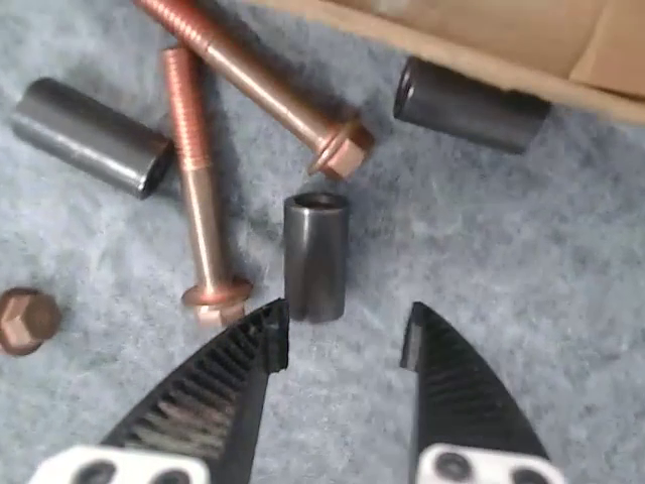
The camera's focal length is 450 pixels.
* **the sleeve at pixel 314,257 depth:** 12 centimetres
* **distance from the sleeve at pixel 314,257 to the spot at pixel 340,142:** 3 centimetres
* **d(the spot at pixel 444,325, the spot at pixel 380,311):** 3 centimetres
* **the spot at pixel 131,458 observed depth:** 7 centimetres
